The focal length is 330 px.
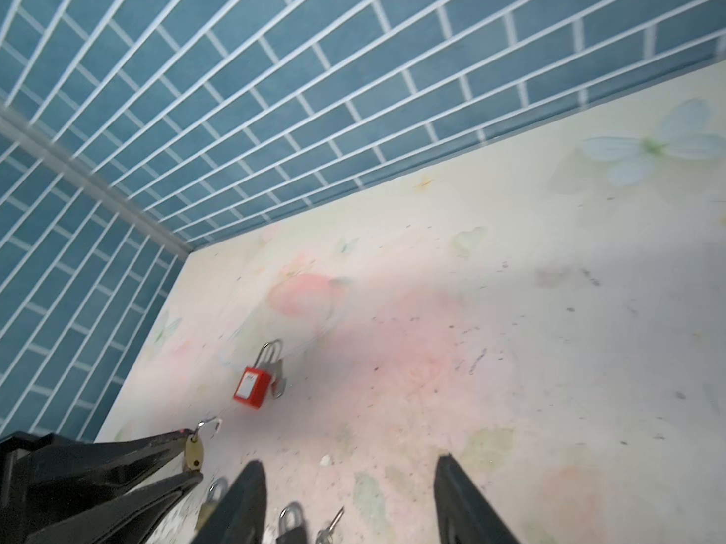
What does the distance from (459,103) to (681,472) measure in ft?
1.426

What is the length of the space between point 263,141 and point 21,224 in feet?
1.701

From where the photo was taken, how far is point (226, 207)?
754mm

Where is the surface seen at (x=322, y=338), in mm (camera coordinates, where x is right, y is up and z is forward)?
(-56, -86, 451)

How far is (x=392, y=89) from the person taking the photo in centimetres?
48.1

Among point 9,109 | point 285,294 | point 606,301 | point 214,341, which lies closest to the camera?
point 606,301

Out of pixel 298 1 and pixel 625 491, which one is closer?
pixel 625 491

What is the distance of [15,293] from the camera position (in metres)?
0.605

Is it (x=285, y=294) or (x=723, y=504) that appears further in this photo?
(x=285, y=294)

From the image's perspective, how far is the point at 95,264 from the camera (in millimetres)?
727

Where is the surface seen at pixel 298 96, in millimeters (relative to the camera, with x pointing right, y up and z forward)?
(-99, 248, 512)

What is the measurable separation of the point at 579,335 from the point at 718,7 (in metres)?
0.352

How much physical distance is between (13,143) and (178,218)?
31.9 cm

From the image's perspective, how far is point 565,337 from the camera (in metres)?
0.304

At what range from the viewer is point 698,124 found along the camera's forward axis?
0.348 m

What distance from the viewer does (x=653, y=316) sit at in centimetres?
28.0

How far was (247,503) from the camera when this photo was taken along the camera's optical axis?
0.074 metres

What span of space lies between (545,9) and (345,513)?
53.5cm

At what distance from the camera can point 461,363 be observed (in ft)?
1.105

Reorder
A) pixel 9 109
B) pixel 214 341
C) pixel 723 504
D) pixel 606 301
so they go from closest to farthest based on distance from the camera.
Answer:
pixel 723 504
pixel 606 301
pixel 214 341
pixel 9 109

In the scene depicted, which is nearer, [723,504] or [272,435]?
[723,504]

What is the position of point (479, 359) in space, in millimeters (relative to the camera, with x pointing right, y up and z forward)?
(111, -80, 330)

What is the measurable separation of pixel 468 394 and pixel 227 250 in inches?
24.22
